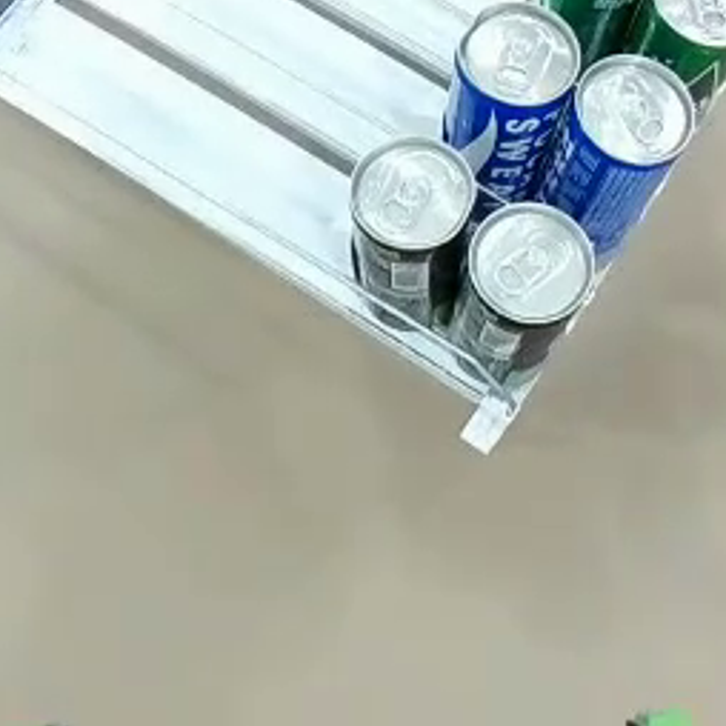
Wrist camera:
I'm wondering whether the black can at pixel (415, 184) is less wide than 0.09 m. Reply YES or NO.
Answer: YES
